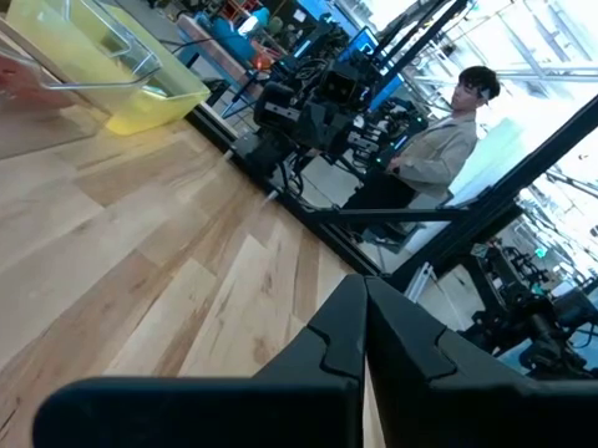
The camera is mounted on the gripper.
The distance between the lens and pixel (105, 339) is 0.29 metres.
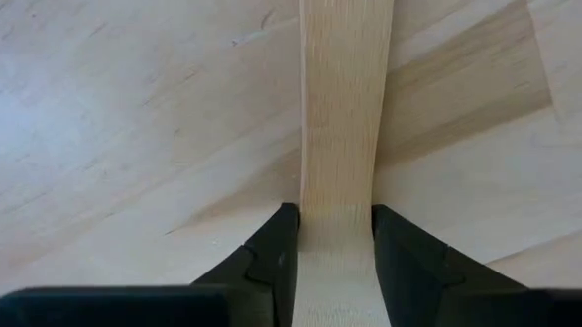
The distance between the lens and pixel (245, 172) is 0.11 metres.
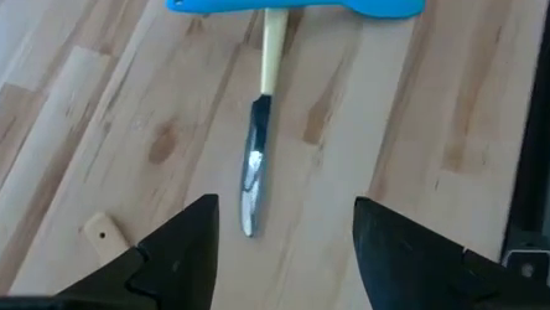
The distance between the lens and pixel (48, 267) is 0.28 metres.
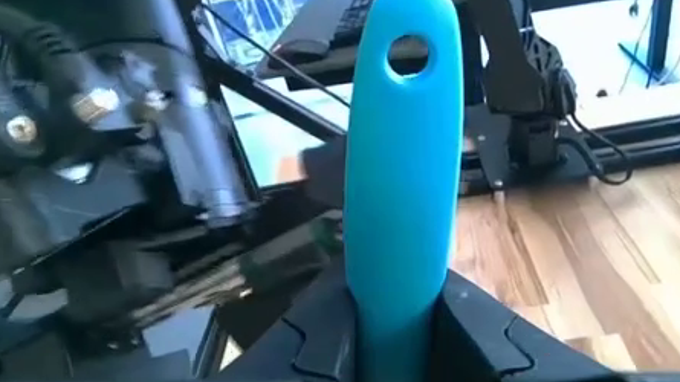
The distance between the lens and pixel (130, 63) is 0.15 metres.
